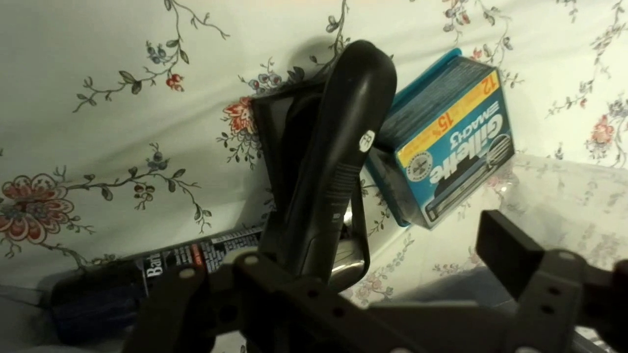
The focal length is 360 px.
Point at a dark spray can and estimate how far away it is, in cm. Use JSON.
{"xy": [102, 289], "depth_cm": 19.4}
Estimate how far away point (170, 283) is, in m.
0.103
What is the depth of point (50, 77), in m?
0.164
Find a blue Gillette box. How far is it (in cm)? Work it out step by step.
Location: (457, 142)
Edges: (381, 191), (501, 85)
Size in pixels = sqrt((501 - 381)^2 + (191 - 85)^2) = 160 px
Physical size ≈ 10.5 cm
Depth = focal length * physical size / size in pixels = 360 * 10.5 / 160 = 23.6 cm
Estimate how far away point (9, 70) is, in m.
0.157
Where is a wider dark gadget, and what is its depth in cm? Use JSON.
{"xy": [350, 262], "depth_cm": 26.2}
